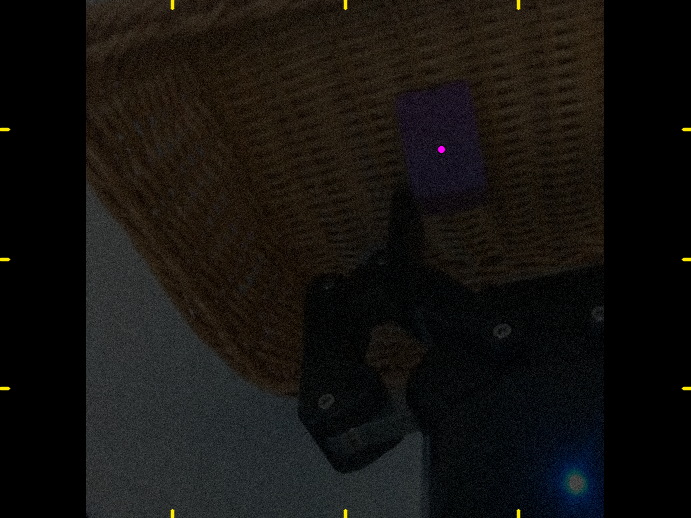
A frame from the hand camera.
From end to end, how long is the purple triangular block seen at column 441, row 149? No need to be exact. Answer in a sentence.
In the real world, the longest dimension of the purple triangular block seen at column 441, row 149 is about 5cm.
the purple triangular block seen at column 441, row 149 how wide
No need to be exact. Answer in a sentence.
Side to side, the width of the purple triangular block seen at column 441, row 149 is about 3cm.
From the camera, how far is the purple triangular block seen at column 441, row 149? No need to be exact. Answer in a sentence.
Measured from the camera, the purple triangular block seen at column 441, row 149 is 26cm away.
